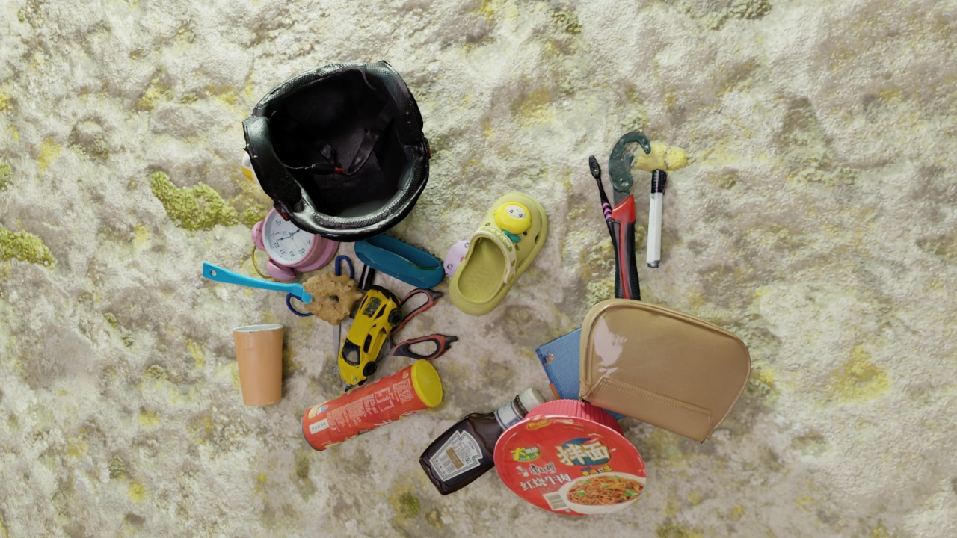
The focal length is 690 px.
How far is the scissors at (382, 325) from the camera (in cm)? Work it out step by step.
Opposite edges: (341, 378), (456, 337)
True size across the line of sight ~ 18.6 cm
Apparent size = sqrt((456 - 341)**2 + (378 - 337)**2) = 122 px
Distance from the camera = focal length * true size / apparent size = 690 * 18.6 / 122 = 105.2 cm
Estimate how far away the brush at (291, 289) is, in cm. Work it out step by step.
Opposite edges: (202, 275), (361, 292)
True size across the line of sight ~ 24.6 cm
Apparent size = sqrt((361 - 202)**2 + (292 - 275)**2) = 160 px
Distance from the camera = focal length * true size / apparent size = 690 * 24.6 / 160 = 106.1 cm
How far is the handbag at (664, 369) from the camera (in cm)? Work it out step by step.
Opposite edges: (580, 337), (741, 394)
True size across the line of sight ~ 21.4 cm
Apparent size = sqrt((741 - 580)**2 + (394 - 337)**2) = 171 px
Distance from the camera = focal length * true size / apparent size = 690 * 21.4 / 171 = 86.4 cm
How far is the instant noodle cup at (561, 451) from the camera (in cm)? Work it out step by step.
Opposite edges: (493, 460), (642, 460)
True size across the line of sight ~ 19.3 cm
Apparent size = 642 - 493 = 149 px
Distance from the camera = focal length * true size / apparent size = 690 * 19.3 / 149 = 89.4 cm
